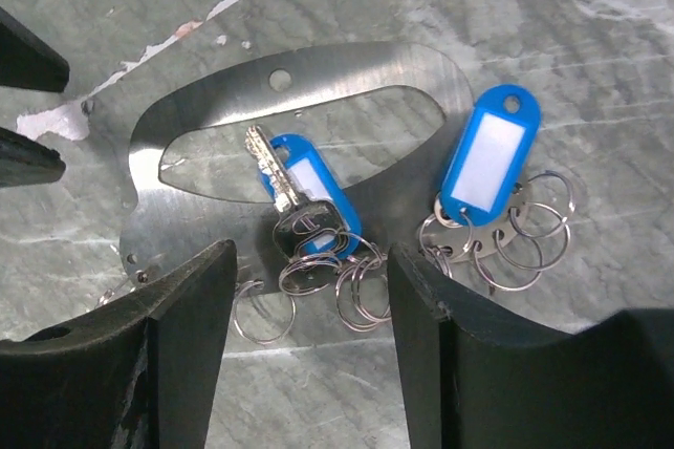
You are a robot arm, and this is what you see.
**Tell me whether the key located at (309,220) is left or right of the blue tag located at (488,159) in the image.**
Left.

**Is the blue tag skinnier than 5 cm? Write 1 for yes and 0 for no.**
1

